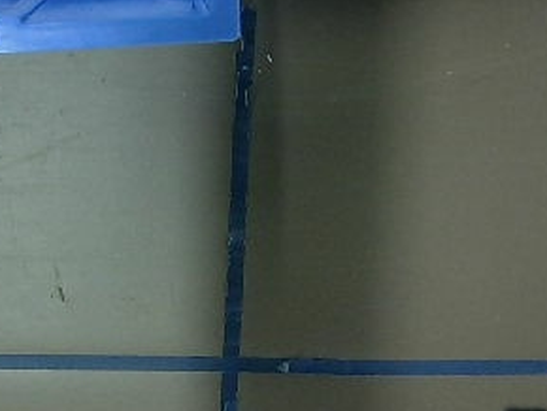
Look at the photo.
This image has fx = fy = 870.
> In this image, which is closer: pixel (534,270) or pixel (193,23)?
pixel (193,23)
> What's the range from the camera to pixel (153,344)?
53.3 centimeters
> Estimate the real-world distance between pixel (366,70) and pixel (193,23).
18.2 centimeters
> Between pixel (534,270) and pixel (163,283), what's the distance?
22.1 centimeters
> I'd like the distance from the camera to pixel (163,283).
52.1 centimeters
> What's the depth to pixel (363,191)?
51.9 centimeters
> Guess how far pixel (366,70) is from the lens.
49.7 centimeters
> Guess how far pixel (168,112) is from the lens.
48.9 centimeters
